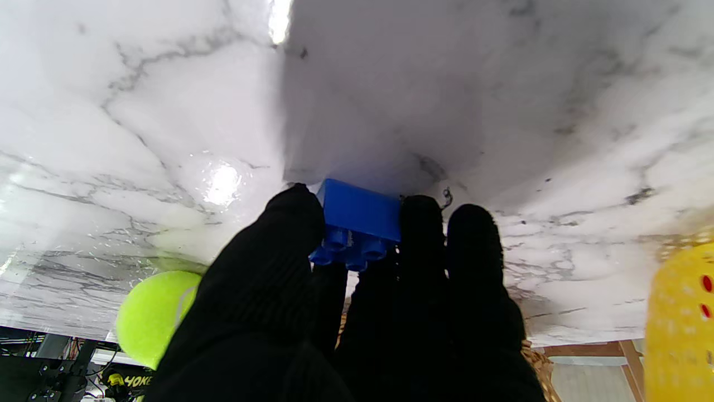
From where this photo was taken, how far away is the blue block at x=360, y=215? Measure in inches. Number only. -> 4.3
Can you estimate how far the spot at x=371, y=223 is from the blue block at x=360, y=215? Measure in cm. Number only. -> 0.5
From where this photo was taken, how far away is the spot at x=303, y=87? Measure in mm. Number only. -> 82
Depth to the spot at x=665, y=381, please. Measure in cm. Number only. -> 11.8
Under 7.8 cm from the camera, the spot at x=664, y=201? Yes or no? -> No
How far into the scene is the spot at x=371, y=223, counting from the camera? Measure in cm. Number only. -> 10.9
